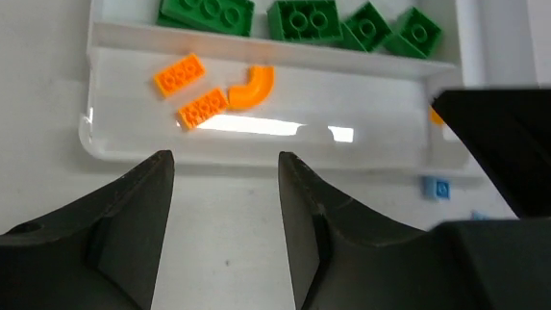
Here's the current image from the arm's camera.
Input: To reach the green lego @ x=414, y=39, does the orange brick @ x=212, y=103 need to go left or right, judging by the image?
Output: right
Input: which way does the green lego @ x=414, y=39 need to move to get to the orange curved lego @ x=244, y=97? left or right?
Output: left
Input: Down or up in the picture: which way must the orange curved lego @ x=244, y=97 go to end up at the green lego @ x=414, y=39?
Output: up
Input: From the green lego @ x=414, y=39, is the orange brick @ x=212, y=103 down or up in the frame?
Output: down
